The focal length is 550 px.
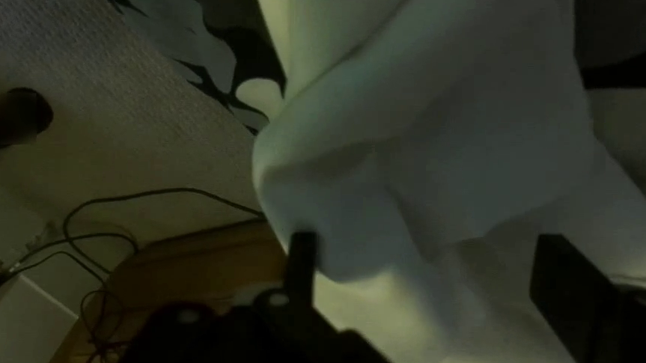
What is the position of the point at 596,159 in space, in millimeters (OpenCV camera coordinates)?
(89, -7, 180)

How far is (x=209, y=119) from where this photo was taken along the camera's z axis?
1213 millimetres

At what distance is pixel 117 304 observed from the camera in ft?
4.219

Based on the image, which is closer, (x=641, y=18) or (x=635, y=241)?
(x=641, y=18)

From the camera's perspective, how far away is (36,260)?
4.905 feet

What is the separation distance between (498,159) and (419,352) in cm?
6.8

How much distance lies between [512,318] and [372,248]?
0.065 m

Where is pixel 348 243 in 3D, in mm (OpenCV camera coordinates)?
(8, 19, 163)

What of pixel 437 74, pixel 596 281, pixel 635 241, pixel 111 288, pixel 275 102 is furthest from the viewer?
pixel 111 288

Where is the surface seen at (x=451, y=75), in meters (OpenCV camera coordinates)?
(0.036, -0.030, 0.157)

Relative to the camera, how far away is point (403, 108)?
15.6cm

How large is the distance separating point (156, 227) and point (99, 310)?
26.5 centimetres

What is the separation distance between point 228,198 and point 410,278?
1206mm

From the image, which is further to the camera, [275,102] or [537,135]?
[275,102]

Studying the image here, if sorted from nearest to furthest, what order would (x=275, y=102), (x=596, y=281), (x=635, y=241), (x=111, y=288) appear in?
1. (x=596, y=281)
2. (x=635, y=241)
3. (x=275, y=102)
4. (x=111, y=288)

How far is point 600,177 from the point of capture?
0.182m

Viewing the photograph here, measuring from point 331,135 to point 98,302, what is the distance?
133.9 cm

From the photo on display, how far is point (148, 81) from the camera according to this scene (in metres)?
1.191

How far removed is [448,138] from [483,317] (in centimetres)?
6.4

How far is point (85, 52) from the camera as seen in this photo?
1.183m

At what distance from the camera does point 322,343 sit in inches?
3.81

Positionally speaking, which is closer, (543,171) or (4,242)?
(543,171)

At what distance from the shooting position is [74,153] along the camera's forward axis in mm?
1377
